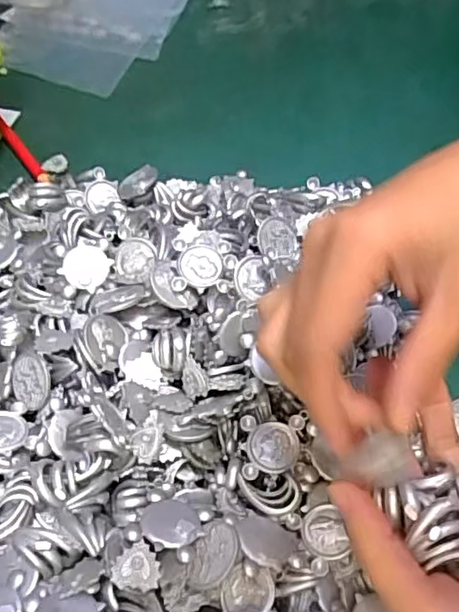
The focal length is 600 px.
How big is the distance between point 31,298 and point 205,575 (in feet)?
0.598

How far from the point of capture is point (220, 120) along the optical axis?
20.72 inches

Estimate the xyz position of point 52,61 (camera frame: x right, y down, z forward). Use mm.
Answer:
(-162, -216, 581)

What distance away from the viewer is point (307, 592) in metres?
0.257

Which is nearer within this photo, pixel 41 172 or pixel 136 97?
pixel 41 172

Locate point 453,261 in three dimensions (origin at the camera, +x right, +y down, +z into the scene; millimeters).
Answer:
(74, -13, 203)

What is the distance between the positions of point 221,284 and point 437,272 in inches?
5.45

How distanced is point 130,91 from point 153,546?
428 millimetres

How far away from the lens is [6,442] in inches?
10.92

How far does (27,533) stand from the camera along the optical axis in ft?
0.807

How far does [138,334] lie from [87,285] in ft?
0.137

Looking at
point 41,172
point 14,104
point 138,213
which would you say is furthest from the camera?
point 14,104

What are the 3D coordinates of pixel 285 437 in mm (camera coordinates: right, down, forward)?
(27, 66, 284)

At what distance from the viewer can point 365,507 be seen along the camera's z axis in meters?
0.211

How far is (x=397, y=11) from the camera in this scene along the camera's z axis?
60.0cm

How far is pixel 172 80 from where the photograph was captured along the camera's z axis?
0.550 meters

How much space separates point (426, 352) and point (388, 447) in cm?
4.0

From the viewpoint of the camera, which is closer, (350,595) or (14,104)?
(350,595)

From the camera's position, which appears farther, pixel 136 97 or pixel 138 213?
pixel 136 97

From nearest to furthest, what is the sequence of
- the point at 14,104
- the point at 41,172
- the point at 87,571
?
1. the point at 87,571
2. the point at 41,172
3. the point at 14,104

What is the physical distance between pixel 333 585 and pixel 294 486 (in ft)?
0.159

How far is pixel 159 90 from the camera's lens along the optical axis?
1.793ft

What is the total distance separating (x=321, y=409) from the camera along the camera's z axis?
0.203 meters
